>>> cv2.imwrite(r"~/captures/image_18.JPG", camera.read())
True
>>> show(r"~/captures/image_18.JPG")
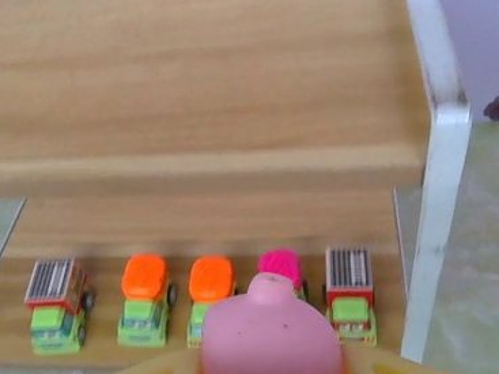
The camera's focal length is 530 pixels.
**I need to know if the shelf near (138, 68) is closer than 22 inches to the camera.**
yep

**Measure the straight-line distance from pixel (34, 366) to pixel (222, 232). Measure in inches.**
6 inches

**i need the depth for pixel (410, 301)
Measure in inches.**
9 inches

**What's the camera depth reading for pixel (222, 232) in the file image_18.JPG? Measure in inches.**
15 inches

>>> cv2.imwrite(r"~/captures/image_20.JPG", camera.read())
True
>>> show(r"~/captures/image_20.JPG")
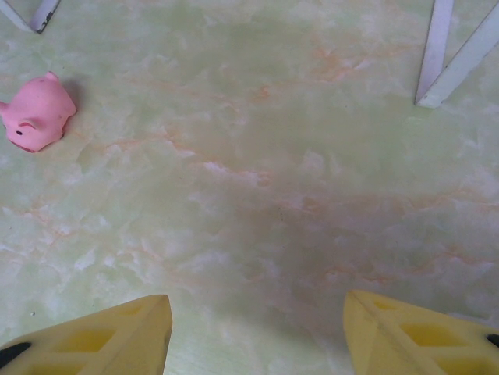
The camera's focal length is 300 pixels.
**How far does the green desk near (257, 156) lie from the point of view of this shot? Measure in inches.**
7 inches

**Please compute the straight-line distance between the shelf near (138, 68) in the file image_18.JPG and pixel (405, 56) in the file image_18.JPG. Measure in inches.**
5 inches

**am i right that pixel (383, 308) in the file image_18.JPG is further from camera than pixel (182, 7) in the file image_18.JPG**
yep

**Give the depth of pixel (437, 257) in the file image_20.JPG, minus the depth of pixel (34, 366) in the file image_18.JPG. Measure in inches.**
-7 inches

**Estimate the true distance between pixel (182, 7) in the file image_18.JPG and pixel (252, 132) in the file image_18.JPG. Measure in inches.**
4 inches

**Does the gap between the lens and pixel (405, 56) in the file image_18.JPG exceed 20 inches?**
nope

